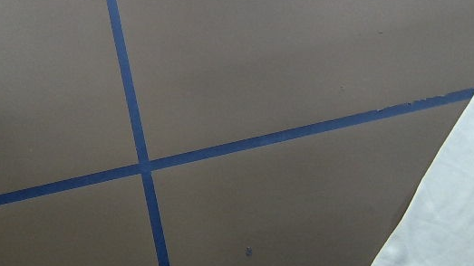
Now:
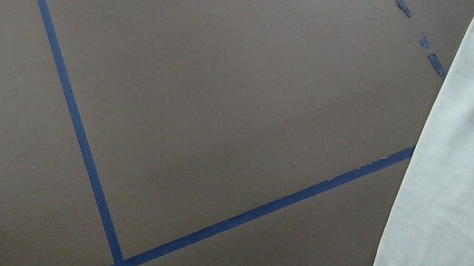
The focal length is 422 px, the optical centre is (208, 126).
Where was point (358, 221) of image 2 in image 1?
[402, 156]
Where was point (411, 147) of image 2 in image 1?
[473, 87]
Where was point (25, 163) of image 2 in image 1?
[54, 46]
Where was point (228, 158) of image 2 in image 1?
[273, 72]
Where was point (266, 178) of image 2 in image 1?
[311, 98]
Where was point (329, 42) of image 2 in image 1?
out of view
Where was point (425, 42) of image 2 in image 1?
out of view
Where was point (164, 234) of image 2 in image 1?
[194, 141]
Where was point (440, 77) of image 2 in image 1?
out of view
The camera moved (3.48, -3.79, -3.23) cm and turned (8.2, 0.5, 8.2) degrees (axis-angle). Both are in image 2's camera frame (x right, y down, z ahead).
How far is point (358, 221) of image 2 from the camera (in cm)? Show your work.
Same point in image 1: (402, 156)
Lens distortion: small
With the camera's turn undone = (402, 156) rotated by (-8.2, -0.5, -8.2) degrees = (407, 189)
Parallax in x = 407 - 358 = 49 px
Pixels from centre = 407 - 208 = 199 px
Depth = (focal length * move right - pixels from centre * move ahead) / parallax = (422 * 3.48 - 199 * (-3.23)) / 49 = (1468.56 - (-642.77)) / 49 = 2111.33 / 49 = 43.1 cm
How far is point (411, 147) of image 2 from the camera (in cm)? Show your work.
Same point in image 1: (473, 87)
Lens distortion: small
With the camera's turn undone = (473, 87) rotated by (-8.2, -0.5, -8.2) degrees = (462, 111)
Parallax in x = 462 - 411 = 51 px
Pixels from centre = 462 - 208 = 254 px
Depth = (focal length * move right - pixels from centre * move ahead) / parallax = (422 * 3.48 - 254 * (-3.23)) / 51 = (1468.56 - (-820.42)) / 51 = 2288.98 / 51 = 44.9 cm
